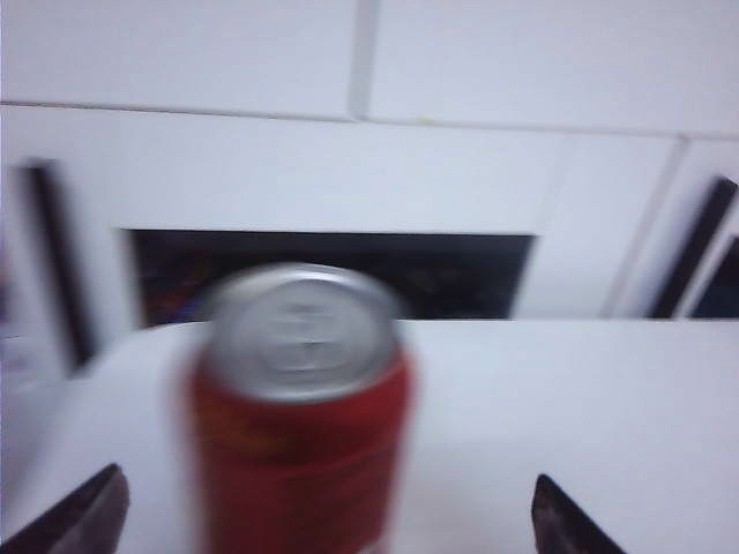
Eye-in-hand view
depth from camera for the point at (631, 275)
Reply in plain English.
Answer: The camera is 38.7 cm from the point at (631, 275).
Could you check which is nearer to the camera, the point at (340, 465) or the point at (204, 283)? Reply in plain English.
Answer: The point at (340, 465), I think.
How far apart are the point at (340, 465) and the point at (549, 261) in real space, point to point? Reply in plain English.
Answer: Around 27.6 cm.
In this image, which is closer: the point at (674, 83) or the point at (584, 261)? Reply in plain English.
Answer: Looks like the point at (674, 83).
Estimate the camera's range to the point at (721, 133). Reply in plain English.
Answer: Around 33.1 cm.
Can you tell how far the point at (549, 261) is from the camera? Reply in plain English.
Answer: The camera is 37.0 cm from the point at (549, 261).
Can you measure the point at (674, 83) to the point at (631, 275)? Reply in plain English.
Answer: About 13.8 cm.
